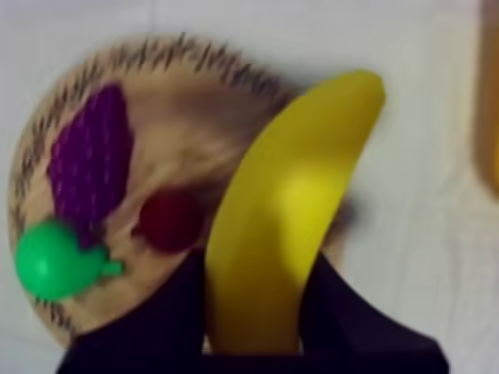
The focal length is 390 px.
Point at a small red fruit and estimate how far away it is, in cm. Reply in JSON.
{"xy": [170, 222], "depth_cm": 26.5}
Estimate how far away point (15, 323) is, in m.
0.324
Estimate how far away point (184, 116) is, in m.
0.298
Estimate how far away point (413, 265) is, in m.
0.300
